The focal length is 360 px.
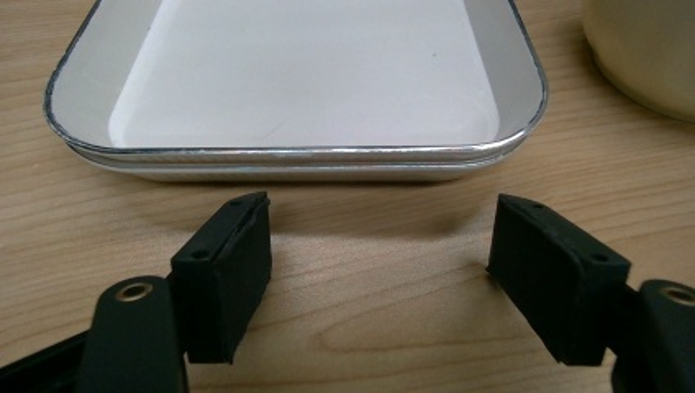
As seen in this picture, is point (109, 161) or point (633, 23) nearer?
point (109, 161)

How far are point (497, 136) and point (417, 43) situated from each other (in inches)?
2.21

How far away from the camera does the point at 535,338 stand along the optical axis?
9.6 cm

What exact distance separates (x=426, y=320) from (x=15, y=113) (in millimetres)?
165

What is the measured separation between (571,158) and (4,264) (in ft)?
0.61

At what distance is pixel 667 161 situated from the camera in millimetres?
128

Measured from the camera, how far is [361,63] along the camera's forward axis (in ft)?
0.47

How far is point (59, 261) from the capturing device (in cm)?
10.4

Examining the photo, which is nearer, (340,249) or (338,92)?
(340,249)

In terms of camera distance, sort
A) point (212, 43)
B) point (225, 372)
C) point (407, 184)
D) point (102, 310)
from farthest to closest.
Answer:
point (212, 43) → point (407, 184) → point (225, 372) → point (102, 310)

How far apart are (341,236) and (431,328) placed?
3.7cm

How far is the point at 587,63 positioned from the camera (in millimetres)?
156

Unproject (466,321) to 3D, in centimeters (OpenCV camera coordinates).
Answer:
(3.3, 3.4, 9.8)

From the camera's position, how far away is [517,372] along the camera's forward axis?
92mm

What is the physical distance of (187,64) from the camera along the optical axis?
0.14m

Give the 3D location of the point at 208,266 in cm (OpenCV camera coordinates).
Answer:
(-2.4, 1.2, 6.2)

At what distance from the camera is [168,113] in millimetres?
130
